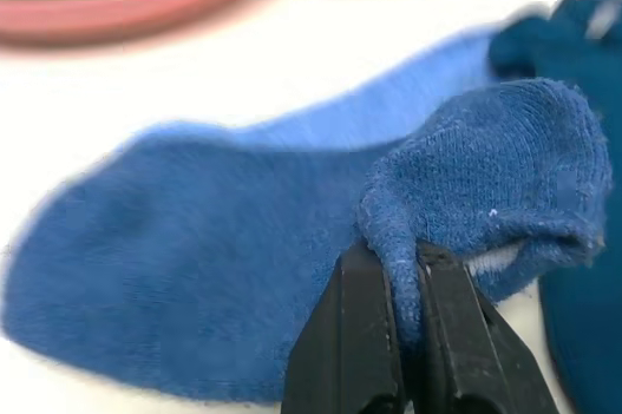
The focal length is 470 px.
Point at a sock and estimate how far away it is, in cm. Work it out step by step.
Location: (172, 274)
Endpoints: (4, 297), (599, 212)
Size in the image = √((599 − 4)² + (297 − 212)²) = 601 px
Physical size ≈ 13.8 cm
Depth = focal length × physical size ÷ size in the image = 470 × 13.8 ÷ 601 = 10.8 cm
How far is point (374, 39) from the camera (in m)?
0.236
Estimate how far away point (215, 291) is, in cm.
11.0
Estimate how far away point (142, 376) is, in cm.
10.0
